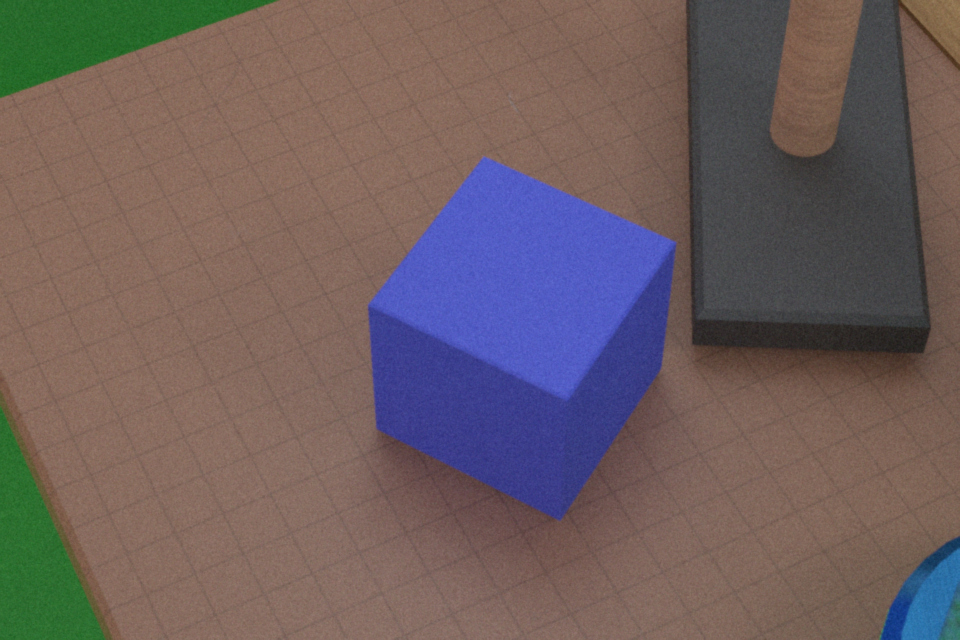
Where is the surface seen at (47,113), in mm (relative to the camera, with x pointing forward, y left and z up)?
(595, 120, 57)

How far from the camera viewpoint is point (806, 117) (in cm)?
55.1

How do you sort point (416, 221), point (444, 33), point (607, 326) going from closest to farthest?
point (607, 326) → point (416, 221) → point (444, 33)

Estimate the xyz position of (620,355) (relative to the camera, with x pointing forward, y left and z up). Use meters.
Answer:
(0.500, -0.033, -0.008)

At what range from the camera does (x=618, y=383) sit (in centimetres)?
50.9

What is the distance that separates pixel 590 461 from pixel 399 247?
0.286ft

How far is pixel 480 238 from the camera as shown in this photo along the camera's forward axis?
50.1 centimetres

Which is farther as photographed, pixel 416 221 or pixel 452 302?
pixel 416 221

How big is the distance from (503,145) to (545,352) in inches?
4.73

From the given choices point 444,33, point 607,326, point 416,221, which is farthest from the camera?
point 444,33

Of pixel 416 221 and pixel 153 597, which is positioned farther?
pixel 416 221

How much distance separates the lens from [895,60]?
0.58 m

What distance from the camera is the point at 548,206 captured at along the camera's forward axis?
0.51 m

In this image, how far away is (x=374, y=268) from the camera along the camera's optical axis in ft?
1.84

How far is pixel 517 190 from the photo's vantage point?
0.51m

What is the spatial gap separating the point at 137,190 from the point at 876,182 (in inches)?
7.75

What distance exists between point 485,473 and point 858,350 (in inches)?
4.00

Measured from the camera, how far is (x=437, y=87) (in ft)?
1.97

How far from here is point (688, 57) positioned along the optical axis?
596 millimetres

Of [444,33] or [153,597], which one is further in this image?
[444,33]

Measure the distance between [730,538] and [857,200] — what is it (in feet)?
0.33

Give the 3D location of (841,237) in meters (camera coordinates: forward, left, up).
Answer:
(0.547, -0.092, 0.021)

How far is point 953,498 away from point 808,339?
0.05 meters
